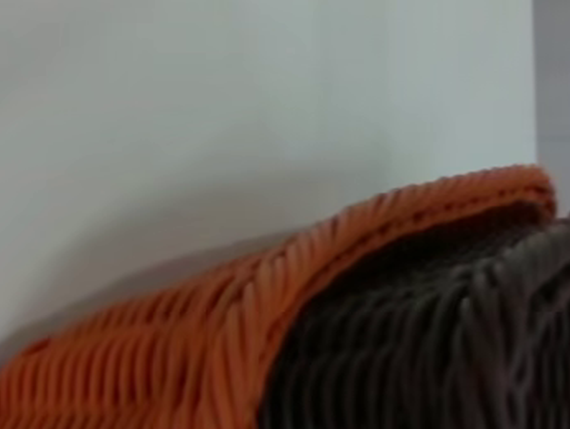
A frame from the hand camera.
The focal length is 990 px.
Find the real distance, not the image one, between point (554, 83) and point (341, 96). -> 17.1 inches
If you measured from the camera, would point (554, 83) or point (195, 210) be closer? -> point (195, 210)
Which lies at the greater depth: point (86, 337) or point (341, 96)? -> point (341, 96)
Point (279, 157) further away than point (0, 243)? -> yep
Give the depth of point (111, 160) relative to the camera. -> 11.7 inches
